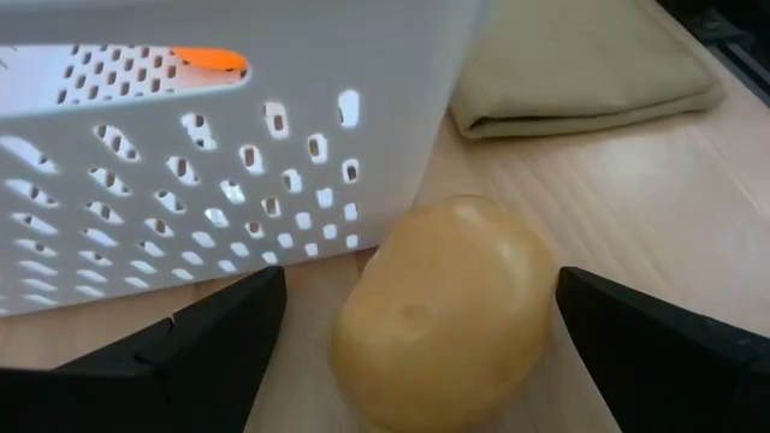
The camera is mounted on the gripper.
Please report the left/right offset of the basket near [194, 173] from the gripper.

left 1.9 inches

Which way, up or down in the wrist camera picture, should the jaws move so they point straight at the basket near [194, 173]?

up

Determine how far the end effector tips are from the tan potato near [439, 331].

~1.0 inches

